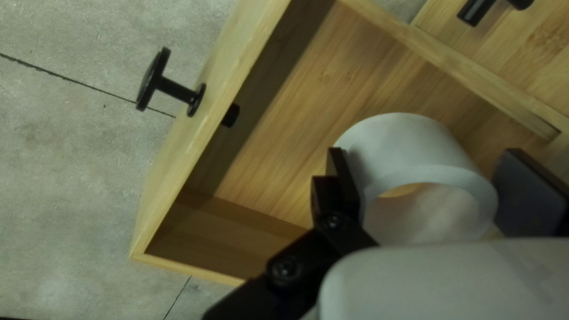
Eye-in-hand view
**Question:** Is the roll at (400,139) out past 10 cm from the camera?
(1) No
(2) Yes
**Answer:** 2

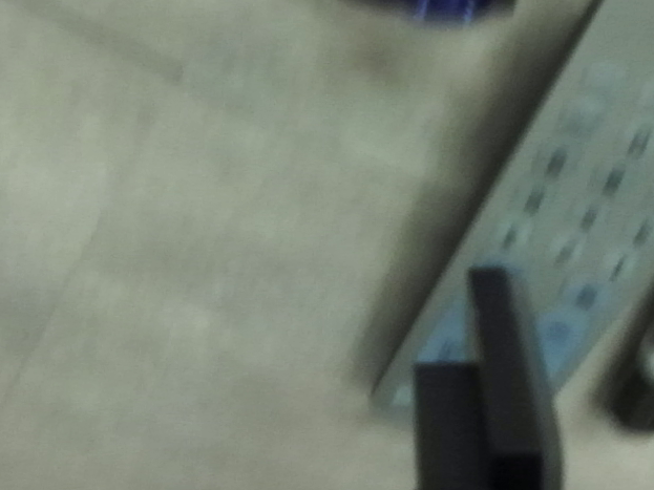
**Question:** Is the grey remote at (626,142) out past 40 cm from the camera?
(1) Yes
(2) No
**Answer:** 2

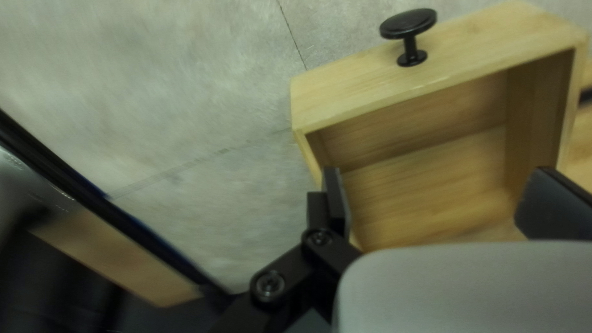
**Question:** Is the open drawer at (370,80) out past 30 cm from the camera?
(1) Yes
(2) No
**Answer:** 2

